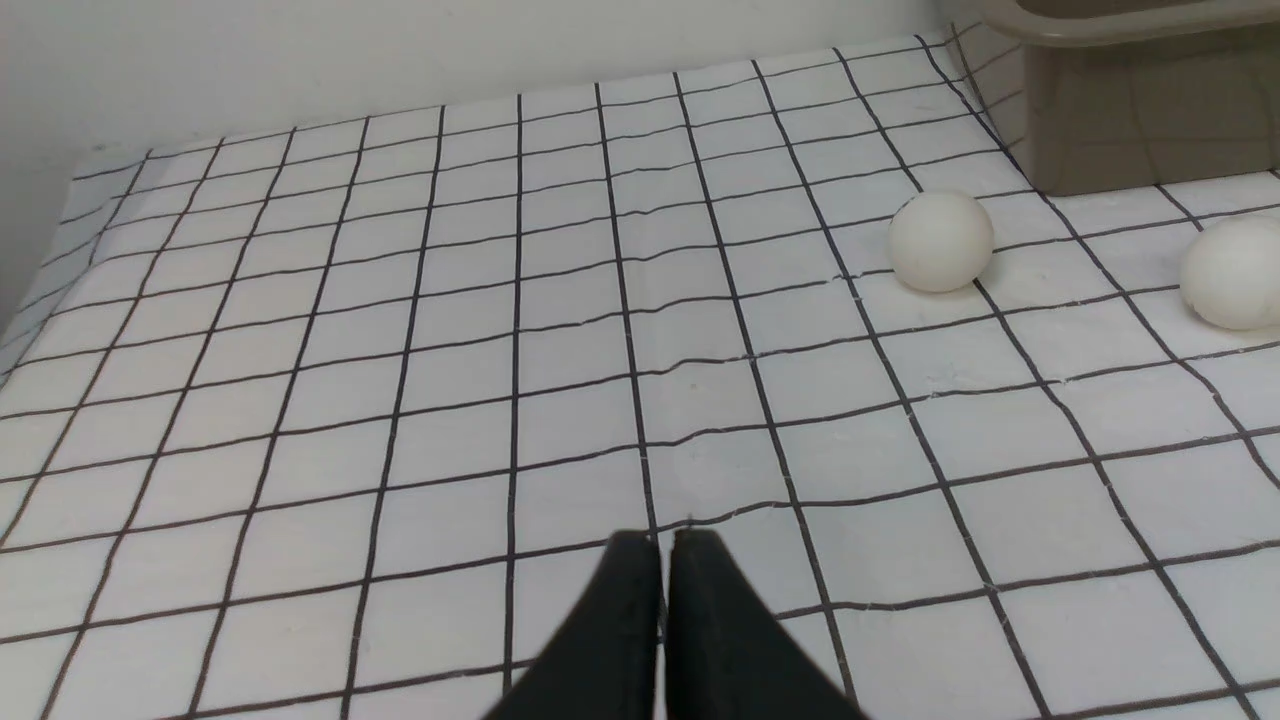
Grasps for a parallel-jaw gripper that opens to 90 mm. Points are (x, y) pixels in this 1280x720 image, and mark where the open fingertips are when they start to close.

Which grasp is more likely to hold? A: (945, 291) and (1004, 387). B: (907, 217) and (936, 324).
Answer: B

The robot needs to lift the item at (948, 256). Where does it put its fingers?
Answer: [[861, 243], [1016, 290]]

